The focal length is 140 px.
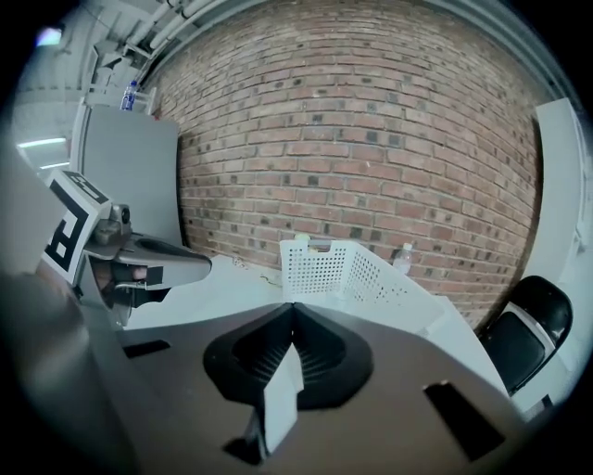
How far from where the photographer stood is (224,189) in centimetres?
61.4

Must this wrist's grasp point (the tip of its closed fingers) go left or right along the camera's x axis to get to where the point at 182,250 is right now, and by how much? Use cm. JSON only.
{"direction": "left", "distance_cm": 13.2}

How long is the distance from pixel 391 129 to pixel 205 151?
2.769 feet

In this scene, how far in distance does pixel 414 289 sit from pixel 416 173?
407mm

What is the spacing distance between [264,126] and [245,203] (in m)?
0.342

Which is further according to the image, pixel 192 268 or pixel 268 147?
pixel 268 147

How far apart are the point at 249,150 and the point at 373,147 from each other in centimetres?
48.8

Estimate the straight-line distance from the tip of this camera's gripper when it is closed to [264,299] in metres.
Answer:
0.402

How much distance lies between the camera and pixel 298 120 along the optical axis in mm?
440

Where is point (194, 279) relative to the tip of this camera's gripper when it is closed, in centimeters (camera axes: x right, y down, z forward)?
(-11.2, -0.3, 2.8)

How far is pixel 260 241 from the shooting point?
0.633 meters

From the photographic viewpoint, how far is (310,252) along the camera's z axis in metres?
0.438

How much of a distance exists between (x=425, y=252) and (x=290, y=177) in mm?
615

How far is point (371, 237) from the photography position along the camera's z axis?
0.492 m

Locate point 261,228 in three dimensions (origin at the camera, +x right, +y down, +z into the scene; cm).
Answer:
(-16.1, -3.3, 61.3)

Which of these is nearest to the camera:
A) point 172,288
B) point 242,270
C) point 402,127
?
point 402,127

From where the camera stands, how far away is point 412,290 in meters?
0.225

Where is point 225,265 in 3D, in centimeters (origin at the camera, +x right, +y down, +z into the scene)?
(-35.3, 14.6, 63.2)

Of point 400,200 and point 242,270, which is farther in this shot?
point 242,270

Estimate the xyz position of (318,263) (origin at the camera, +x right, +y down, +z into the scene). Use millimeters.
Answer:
(67, 89, 454)

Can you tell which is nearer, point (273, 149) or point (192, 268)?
point (192, 268)

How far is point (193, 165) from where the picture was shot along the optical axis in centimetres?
63.3

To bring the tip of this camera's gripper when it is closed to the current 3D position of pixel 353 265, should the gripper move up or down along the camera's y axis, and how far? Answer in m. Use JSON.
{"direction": "down", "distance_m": 0.047}

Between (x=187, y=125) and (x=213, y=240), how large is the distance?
72.9cm

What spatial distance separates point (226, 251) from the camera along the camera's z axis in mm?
718

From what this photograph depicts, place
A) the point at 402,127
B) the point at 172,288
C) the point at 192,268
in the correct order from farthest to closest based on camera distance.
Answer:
the point at 172,288
the point at 402,127
the point at 192,268

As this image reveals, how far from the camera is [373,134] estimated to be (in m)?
0.387
